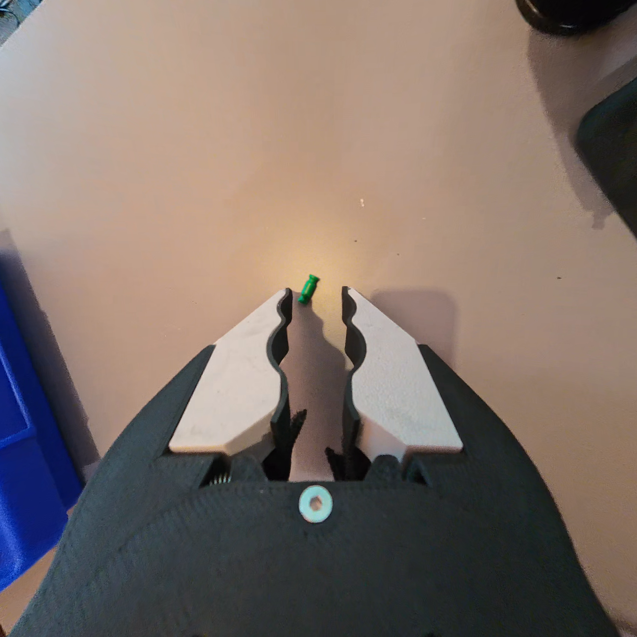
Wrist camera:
How far away does pixel column 151, row 292 sit from the point where this was shot, in mm?
Close to 174 mm.
Is it the case that pixel column 18, row 264 is closer to the camera than pixel column 520, row 183? Write 1 for yes and 0 for no.
0
Estimate the camera's range to pixel column 326, row 77. Report lengths in mm.
Roughly 151 mm.
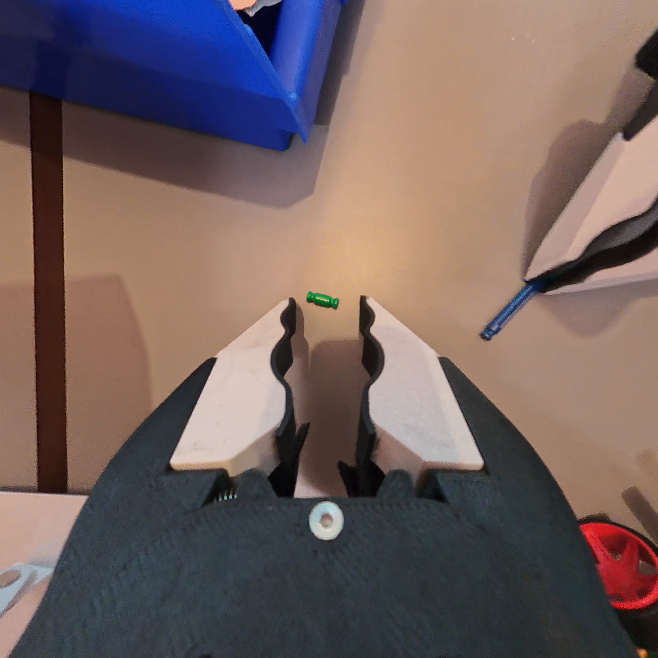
How far away does pixel column 21, row 442 sit from the point where this was shot, in mm?
Close to 175 mm.
Is it the case that pixel column 258, row 484 is closer to the camera than pixel column 58, row 232? Write 1 for yes and 0 for no.
1
Estimate the camera's range to pixel column 629, row 395. Report lengths in mm.
Roughly 147 mm.
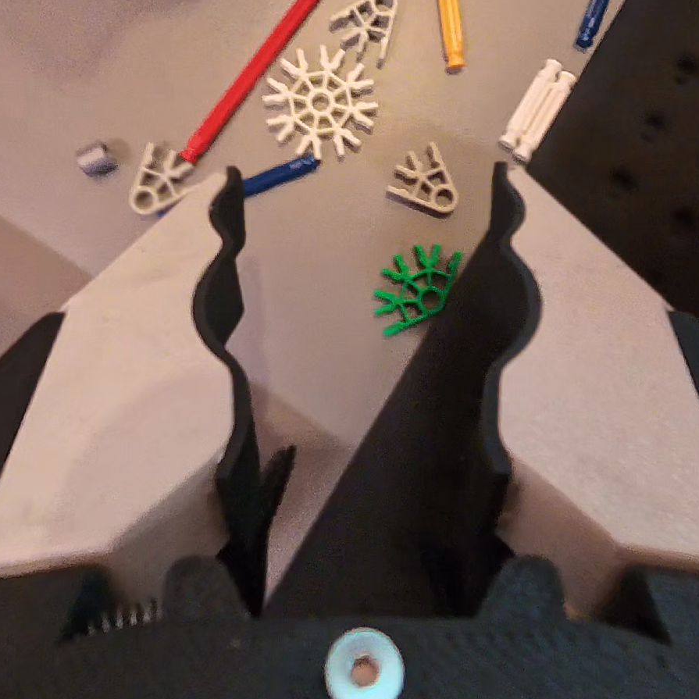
How far away does pixel column 278, row 205 sit from the point where this was shot, in mm?
Close to 210 mm.
Is it the case that pixel column 403, row 596 is closer to the camera than pixel column 621, row 281? Write 1 for yes and 0 for no.
0
Estimate the camera's range to pixel column 197, row 143. Report lengths in mm.
Roughly 201 mm.
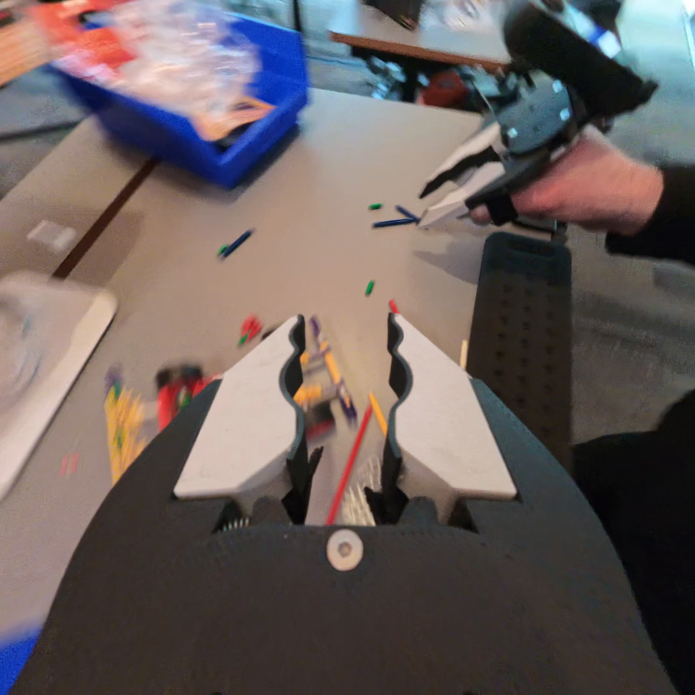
How far away does pixel column 123, row 307 sit from the point where this was shot, in mm?
Close to 350 mm.
Is it the case that pixel column 8, row 361 is closer to the camera than pixel column 232, row 63? Write 1 for yes and 0 for no.
1
Estimate the camera's range to pixel column 21, row 333. Report lengths in mm.
Roughly 329 mm.
